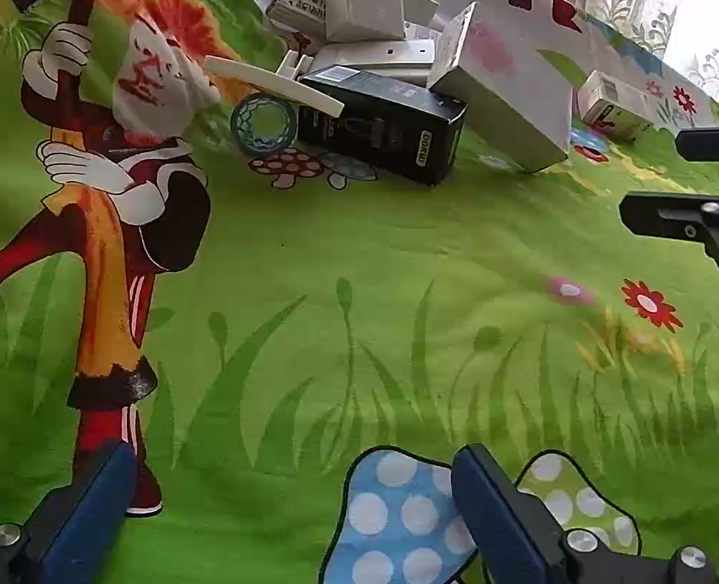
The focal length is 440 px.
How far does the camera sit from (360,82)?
22.0 centimetres

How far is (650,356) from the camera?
0.550 feet

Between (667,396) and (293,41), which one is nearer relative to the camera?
(667,396)

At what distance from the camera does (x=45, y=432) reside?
97 mm

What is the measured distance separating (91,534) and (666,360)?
22.3 cm

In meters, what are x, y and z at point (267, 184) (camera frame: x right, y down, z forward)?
(-0.043, -0.052, 0.207)

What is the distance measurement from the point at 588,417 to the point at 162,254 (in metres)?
0.17

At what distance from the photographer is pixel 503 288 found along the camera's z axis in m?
0.18

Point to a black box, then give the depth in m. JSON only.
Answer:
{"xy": [384, 120], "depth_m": 0.212}

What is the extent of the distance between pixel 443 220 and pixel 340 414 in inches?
4.46

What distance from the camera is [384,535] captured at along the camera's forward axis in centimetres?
10.4

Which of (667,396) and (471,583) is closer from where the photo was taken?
(471,583)

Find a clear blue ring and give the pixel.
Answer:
(265,124)

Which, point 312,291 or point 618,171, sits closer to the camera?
point 312,291

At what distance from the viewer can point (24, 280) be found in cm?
10.5

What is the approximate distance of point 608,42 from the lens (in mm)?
394

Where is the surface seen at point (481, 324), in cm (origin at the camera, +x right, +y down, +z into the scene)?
(4.6, 1.2, 16.4)

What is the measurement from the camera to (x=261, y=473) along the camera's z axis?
0.11 m

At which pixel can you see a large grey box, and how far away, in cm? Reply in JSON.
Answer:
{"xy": [499, 95], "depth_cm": 21.6}

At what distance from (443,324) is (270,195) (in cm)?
10.0
